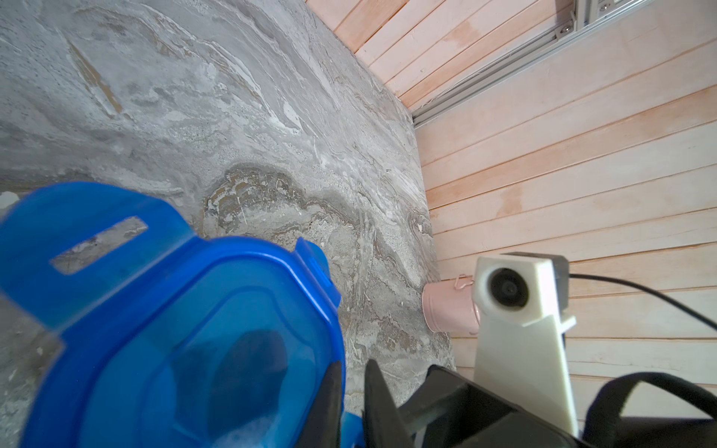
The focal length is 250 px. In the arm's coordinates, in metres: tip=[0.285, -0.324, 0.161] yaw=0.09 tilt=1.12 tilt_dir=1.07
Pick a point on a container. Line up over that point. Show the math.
Container: pixel (449, 307)
Going straight down, the gripper lands at: (198, 355)
Error right in the picture: about 0.376 m
Error up in the picture: about 0.054 m
Picture right, in the arm's axes = (cos(yaw), sin(yaw)) = (cos(0.09), sin(0.09)) = (0.996, 0.090)
Picture up, in the arm's axes = (-sin(yaw), cos(yaw)) = (-0.090, 0.996)
Move = error right * picture right + error up * picture up = 0.376 * (0.996, 0.090) + 0.054 * (-0.090, 0.996) = (0.370, 0.088) m
New position = tip + move = (0.285, -0.324) + (0.370, 0.088) = (0.655, -0.236) m
Length of the move = sqrt(0.370^2 + 0.088^2) = 0.380 m
Lined up already (within 0.02 m)? 0.380 >= 0.02, so no
